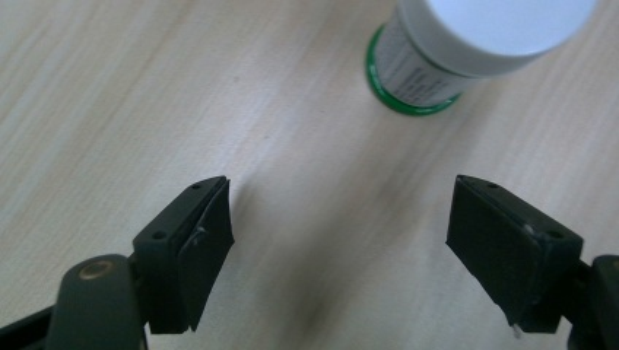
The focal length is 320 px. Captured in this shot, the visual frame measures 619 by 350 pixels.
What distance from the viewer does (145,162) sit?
0.115m

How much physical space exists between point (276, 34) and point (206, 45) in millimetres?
27

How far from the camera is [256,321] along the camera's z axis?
0.377ft

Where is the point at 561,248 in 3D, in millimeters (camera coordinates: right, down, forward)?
(49, 14, 62)

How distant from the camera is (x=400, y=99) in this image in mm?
115

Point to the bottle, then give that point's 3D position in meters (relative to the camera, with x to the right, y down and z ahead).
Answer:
(467, 59), at (0.036, -0.026, 0.071)

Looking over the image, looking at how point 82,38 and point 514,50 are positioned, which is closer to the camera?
point 514,50

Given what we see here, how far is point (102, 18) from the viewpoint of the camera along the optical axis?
116 millimetres

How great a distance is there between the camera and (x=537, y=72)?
0.410ft

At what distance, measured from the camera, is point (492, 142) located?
0.123 m

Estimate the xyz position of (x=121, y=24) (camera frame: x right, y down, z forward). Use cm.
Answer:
(-7.0, -5.6, 11.7)

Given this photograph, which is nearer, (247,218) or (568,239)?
(568,239)

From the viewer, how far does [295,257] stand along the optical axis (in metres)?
0.117

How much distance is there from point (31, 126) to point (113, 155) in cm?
3.1

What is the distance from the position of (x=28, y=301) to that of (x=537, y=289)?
15.4 cm

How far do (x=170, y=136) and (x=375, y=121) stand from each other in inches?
3.03

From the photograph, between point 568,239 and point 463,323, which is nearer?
point 568,239

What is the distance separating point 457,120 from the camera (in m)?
0.123
